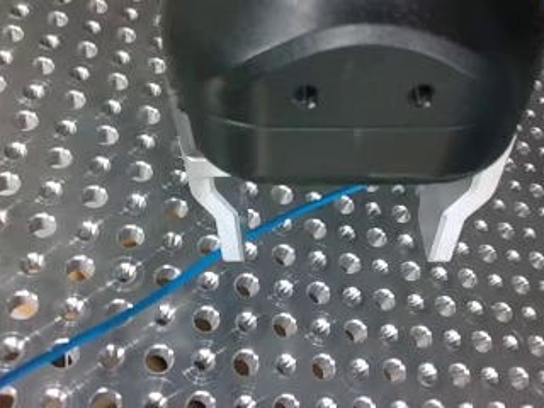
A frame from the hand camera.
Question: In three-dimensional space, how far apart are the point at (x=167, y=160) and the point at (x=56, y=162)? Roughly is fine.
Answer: 39 millimeters

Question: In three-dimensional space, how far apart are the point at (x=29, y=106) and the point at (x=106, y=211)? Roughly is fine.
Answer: 52 millimeters

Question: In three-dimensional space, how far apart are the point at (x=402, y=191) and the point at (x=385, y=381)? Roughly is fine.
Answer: 90 millimeters

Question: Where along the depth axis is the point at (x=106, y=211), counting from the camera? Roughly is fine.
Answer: 187 millimeters

